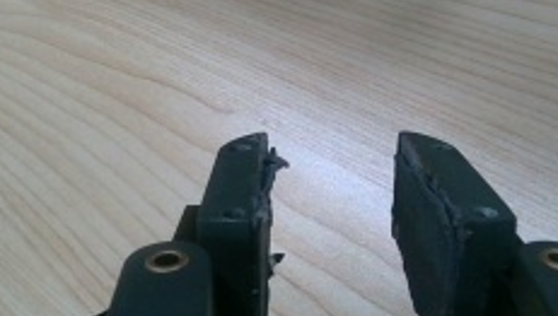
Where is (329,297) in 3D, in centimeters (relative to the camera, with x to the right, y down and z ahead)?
(1.5, 4.0, 15.0)

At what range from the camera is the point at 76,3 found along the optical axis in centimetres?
24.9

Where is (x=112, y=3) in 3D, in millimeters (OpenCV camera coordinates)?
(-76, -71, 240)

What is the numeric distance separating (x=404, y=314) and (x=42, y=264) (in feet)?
0.421

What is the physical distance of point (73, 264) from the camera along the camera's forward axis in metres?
0.186

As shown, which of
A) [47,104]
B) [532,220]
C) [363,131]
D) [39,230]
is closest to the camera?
[532,220]

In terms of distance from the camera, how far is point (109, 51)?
226 millimetres

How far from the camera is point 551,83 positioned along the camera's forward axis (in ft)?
0.507

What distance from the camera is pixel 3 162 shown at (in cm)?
22.0

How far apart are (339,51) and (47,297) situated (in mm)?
133

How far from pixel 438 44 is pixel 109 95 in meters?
0.130

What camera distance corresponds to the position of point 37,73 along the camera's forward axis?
0.237 metres

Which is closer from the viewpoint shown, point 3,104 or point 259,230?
point 259,230

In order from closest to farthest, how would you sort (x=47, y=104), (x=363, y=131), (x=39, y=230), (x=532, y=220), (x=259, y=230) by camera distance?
(x=259, y=230), (x=532, y=220), (x=363, y=131), (x=39, y=230), (x=47, y=104)

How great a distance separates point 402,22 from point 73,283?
0.476 feet

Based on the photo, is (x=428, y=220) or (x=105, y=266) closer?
(x=428, y=220)

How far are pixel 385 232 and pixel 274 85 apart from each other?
0.224ft

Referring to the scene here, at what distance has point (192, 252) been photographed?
0.073 meters

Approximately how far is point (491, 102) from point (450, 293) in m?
0.100

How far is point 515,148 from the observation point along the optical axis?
0.150 meters

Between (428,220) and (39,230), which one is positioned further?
(39,230)

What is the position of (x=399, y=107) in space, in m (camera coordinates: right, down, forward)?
(0.039, -0.016, 0.168)

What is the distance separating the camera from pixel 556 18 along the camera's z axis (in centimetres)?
16.3
